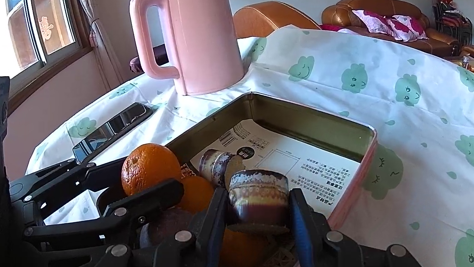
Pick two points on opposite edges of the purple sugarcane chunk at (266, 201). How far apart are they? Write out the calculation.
Real span: about 3.0 cm
Edges: (229, 201), (288, 201)
Span in pixels = 288 - 229 = 59 px
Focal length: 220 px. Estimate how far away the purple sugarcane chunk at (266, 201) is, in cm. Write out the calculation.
Distance = focal length * real span / span in pixels = 220 * 3.0 / 59 = 11.2 cm
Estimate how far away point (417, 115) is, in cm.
23.6
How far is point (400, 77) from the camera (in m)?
0.278
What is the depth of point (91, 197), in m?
0.190
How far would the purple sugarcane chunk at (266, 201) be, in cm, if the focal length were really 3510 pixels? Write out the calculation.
Distance = focal length * real span / span in pixels = 3510 * 3.0 / 59 = 178.5 cm
